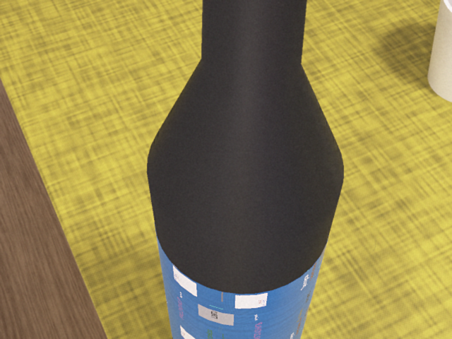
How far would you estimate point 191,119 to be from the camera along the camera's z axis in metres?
0.20

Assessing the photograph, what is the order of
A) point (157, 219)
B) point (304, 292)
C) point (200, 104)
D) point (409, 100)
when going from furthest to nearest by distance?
point (409, 100)
point (304, 292)
point (157, 219)
point (200, 104)

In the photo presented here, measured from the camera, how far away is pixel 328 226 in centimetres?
23.7

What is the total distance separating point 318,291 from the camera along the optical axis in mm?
409

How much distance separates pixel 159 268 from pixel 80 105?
0.548ft

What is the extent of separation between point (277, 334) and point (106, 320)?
149mm

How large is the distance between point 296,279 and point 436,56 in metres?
0.32

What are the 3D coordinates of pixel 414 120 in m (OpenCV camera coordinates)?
(0.153, -0.040, 0.501)

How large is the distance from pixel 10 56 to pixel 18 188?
2.333 ft

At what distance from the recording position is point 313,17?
0.58 m

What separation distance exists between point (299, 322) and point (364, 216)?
0.16 metres

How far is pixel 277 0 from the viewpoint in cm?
16.1

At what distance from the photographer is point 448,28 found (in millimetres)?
464

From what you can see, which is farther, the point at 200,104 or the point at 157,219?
the point at 157,219

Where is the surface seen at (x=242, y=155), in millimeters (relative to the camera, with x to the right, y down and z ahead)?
(5, -4, 197)

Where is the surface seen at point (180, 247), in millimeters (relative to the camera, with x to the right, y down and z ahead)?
(-17, 29, 233)

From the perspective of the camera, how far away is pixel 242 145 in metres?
0.20

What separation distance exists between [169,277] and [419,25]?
1.335 feet

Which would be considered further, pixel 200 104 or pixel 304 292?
pixel 304 292

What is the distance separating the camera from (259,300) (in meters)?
0.25

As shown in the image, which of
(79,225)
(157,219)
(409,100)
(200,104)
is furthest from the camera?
(409,100)

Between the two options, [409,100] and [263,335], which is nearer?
[263,335]

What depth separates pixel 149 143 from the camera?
19.05 inches
